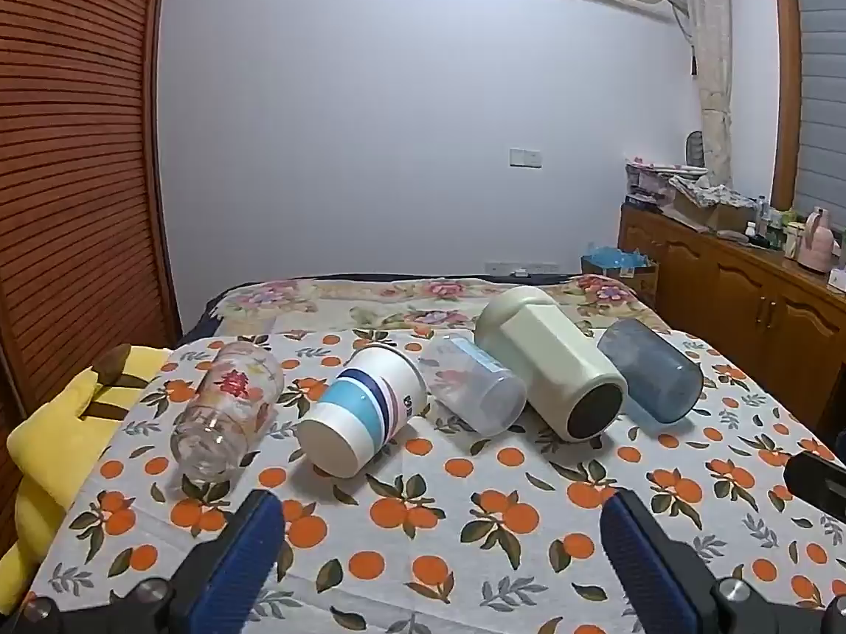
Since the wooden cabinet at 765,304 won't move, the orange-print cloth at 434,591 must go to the right in the image to meet it.
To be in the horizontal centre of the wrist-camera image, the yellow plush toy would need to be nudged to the right.
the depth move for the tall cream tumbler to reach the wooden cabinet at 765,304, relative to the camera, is farther
